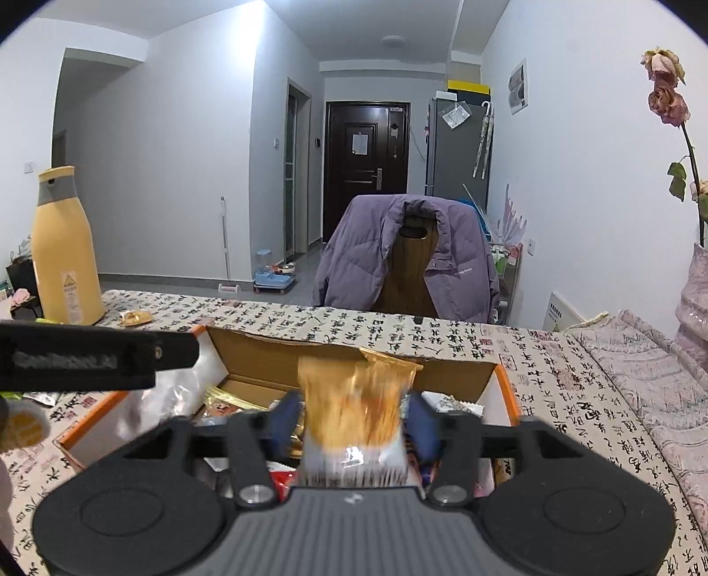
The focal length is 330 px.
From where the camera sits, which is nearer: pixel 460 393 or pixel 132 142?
pixel 460 393

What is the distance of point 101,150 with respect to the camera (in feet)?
7.75

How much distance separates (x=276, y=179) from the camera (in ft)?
9.90

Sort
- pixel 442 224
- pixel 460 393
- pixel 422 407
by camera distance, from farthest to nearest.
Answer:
pixel 442 224 → pixel 460 393 → pixel 422 407

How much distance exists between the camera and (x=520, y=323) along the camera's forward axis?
5.540ft

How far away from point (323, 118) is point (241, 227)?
2.56 meters

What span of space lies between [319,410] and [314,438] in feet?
0.04

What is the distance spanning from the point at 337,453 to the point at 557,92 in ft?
5.80

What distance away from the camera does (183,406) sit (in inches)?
11.67

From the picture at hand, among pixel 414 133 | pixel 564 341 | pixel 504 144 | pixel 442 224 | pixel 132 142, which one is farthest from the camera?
pixel 414 133

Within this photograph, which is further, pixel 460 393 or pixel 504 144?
pixel 504 144

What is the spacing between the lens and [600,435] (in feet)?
0.93

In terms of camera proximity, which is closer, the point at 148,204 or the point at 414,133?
the point at 148,204

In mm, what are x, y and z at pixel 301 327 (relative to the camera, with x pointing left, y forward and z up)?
(83, 510, -11)

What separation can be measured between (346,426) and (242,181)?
275.8 cm

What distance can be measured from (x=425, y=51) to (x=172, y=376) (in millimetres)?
4370

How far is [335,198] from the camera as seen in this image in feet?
14.66

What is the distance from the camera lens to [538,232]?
149.1 centimetres

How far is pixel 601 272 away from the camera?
2.937 feet

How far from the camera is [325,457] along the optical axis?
0.375ft

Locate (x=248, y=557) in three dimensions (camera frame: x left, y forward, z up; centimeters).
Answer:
(1.6, 4.0, -3.7)

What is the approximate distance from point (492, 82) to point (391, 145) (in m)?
2.07

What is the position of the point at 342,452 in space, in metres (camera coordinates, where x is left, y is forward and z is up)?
(0.005, 0.116, -0.049)
